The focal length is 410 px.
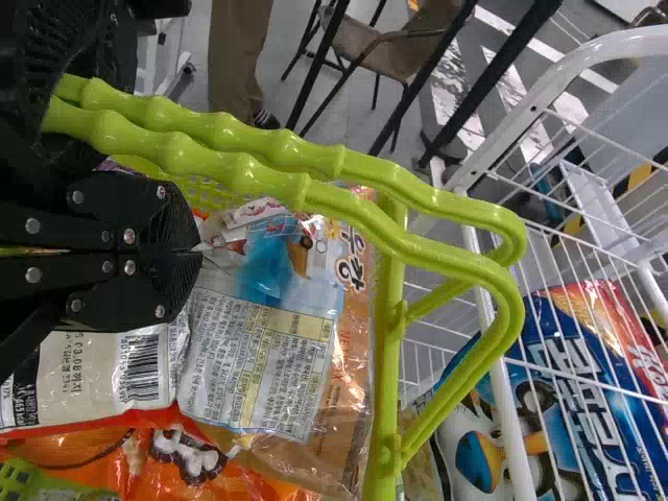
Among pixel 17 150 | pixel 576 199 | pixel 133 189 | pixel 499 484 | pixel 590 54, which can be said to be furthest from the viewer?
pixel 576 199

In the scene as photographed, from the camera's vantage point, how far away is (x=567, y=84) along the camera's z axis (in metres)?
0.313

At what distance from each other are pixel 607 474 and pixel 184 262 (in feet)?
1.243

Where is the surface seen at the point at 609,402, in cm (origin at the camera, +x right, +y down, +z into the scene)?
(23.9, 13.7, 36.0)

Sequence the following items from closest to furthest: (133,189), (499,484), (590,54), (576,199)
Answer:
(133,189) → (590,54) → (499,484) → (576,199)

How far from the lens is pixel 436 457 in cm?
44.2

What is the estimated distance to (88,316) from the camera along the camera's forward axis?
0.111 m

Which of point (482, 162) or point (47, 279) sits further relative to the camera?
point (482, 162)

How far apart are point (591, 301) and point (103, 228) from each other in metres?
0.448

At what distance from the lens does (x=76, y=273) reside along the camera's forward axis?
107mm

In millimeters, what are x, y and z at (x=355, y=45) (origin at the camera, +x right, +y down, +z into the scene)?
(75, -915, 1843)

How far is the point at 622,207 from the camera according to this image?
184.5 centimetres

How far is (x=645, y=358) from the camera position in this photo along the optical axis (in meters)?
0.384

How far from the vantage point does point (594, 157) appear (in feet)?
6.974

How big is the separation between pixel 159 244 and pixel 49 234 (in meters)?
0.049

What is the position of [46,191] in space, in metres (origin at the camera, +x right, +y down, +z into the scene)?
(-0.074, -0.014, 0.104)

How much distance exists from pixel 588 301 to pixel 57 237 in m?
0.457

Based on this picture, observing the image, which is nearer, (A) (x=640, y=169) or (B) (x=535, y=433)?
(B) (x=535, y=433)

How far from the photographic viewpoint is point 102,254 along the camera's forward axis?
0.386 ft

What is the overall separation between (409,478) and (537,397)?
0.184 metres

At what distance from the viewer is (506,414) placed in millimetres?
257

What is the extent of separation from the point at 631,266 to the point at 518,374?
19.4 centimetres

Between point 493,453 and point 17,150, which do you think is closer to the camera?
point 17,150
